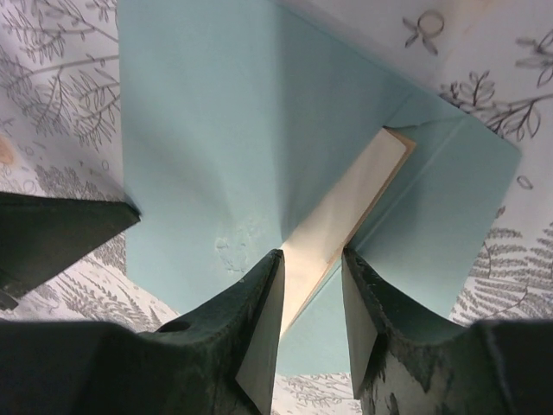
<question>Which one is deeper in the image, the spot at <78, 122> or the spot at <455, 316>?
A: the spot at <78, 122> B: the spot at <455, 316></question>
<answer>A</answer>
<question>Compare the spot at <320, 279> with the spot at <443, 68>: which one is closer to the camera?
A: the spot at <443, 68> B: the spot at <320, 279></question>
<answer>A</answer>
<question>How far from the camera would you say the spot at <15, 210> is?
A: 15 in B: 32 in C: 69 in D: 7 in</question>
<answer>D</answer>
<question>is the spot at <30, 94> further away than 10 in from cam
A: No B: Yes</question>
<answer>A</answer>
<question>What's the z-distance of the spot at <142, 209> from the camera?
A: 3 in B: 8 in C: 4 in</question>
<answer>B</answer>
